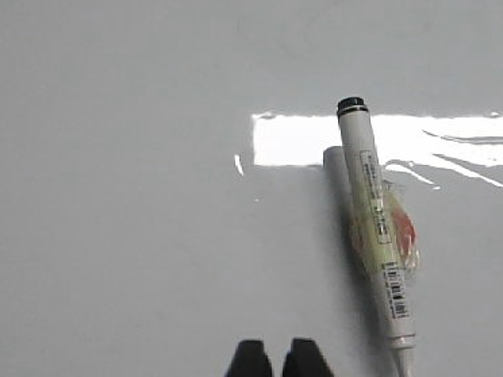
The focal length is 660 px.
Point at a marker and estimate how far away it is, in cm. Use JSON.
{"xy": [379, 245], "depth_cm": 29.1}
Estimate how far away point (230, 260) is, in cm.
30.6
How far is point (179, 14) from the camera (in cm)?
35.7
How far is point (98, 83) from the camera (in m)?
0.336
